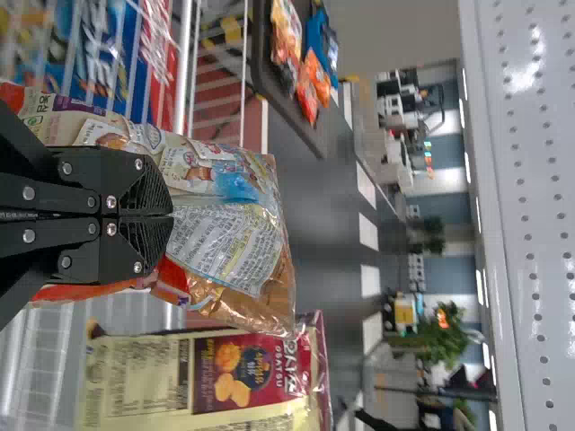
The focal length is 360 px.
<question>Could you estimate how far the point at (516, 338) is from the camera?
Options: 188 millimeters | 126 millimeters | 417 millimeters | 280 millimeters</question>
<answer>280 millimeters</answer>
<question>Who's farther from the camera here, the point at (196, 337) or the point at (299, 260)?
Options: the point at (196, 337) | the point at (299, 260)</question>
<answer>the point at (299, 260)</answer>
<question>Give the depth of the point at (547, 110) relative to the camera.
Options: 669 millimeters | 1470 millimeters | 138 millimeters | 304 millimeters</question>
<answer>304 millimeters</answer>
